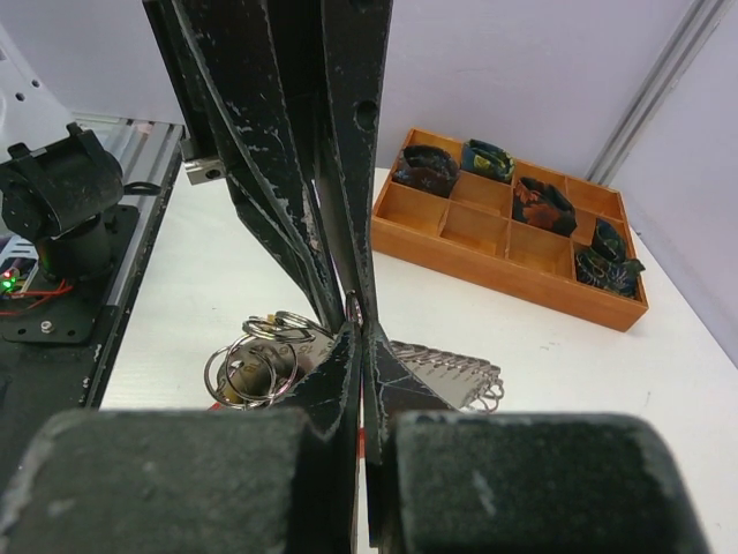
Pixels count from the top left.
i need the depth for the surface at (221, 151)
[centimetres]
Measured from the camera, the surface at (221, 151) is 15.9 centimeters away.
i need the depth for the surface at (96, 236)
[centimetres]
Measured from the camera, the surface at (96, 236) is 43.0 centimeters away.
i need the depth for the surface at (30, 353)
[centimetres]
Measured from the camera, the surface at (30, 353) is 39.3 centimeters away.
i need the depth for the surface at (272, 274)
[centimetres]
Measured from the camera, the surface at (272, 274) is 51.5 centimeters away.
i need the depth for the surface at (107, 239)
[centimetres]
Measured from the camera, the surface at (107, 239) is 46.1 centimeters away.
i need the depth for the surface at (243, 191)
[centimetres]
Measured from the camera, the surface at (243, 191) is 17.2 centimeters away.
